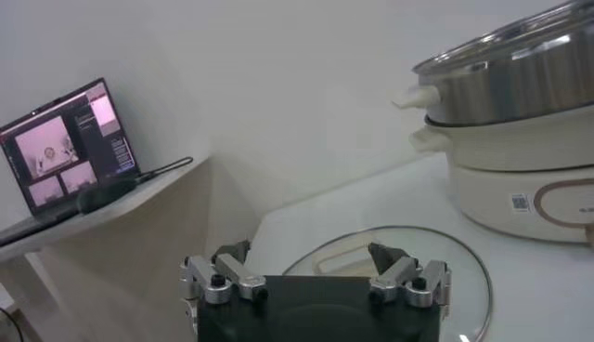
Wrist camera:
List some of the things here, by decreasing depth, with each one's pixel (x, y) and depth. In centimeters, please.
1. black laptop: [77, 140]; 80.5 cm
2. glass pot lid: [471, 307]; 29.7 cm
3. white electric cooker: [510, 108]; 29.0 cm
4. white electric cooker: [541, 291]; 28.2 cm
5. stainless steel steamer pot: [543, 63]; 26.1 cm

